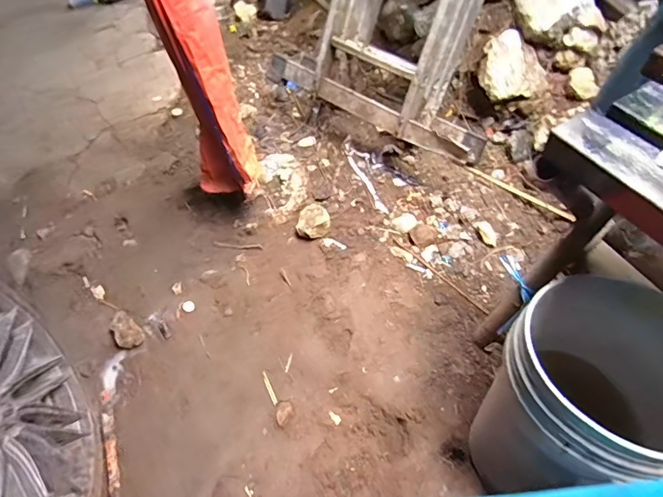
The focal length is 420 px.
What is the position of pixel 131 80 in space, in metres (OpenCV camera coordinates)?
(-0.724, -0.605, 1.630)

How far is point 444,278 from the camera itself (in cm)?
113.0

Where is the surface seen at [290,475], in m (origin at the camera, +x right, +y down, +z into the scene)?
(-0.087, 0.497, 0.903)

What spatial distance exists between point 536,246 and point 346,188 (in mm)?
592

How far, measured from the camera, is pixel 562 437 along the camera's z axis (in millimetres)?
538

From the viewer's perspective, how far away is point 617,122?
56.9 centimetres

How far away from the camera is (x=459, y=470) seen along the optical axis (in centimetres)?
84.4

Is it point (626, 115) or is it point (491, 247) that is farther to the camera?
point (491, 247)

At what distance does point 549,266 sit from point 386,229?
50.3cm

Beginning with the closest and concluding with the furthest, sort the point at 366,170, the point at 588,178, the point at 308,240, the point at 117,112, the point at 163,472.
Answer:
the point at 588,178
the point at 163,472
the point at 308,240
the point at 366,170
the point at 117,112

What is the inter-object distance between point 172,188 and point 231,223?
0.728ft

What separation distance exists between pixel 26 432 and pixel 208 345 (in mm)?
403

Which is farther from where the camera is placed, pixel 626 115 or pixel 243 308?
pixel 243 308

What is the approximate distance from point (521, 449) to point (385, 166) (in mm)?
958

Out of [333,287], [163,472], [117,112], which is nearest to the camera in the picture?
[163,472]

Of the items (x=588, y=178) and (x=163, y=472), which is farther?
(x=163, y=472)

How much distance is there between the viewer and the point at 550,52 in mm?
1374

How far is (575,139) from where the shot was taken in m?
0.570

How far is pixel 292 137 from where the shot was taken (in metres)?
1.495

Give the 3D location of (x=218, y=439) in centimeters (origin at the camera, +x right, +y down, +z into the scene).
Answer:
(-25.2, 43.3, 94.6)

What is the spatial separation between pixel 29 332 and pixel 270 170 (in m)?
0.768

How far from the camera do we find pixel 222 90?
39.50 inches

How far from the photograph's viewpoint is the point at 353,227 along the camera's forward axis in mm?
1250
